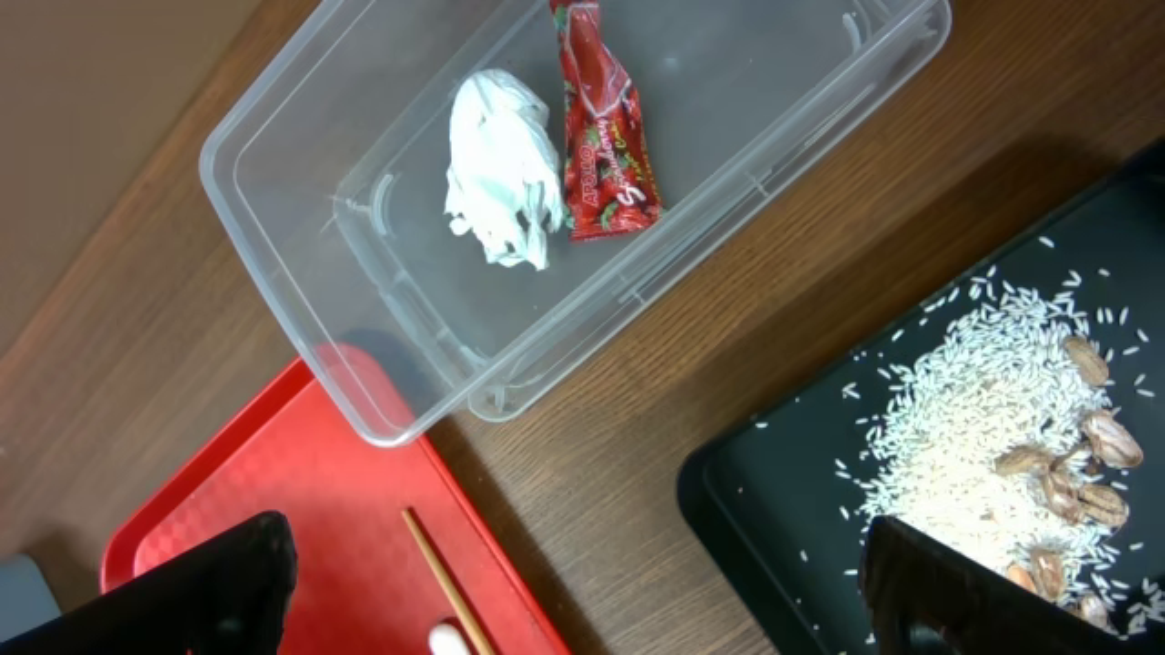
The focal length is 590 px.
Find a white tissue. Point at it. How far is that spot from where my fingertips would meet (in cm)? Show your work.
Where the fingertips would meet: pixel (575, 542), depth ≈ 9.5 cm
White tissue: pixel (503, 166), depth ≈ 31.9 cm
Ahead = object depth - fingertip depth = 31.9 - 9.5 = 22.4 cm
Right of the fingertips ≈ -4.0 cm
Down from the fingertips ≈ -12.1 cm
Total distance = √(ahead² + right² + down²) = √(22.4² + (-4.0)² + (-12.1)²) = 25.8 cm
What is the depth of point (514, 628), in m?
0.345
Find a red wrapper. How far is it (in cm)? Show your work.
Pixel: (612, 193)
Edge pixels: (566, 120), (640, 109)
Size in pixels = √((640 - 566)² + (120 - 109)²) = 75 px
Physical size ≈ 4.0 cm
Depth = focal length · physical size / size in pixels = 590 · 4.0 / 75 = 31.5 cm
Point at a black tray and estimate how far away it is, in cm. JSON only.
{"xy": [761, 501], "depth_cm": 30.5}
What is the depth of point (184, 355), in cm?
42.9
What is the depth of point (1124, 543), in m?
0.256
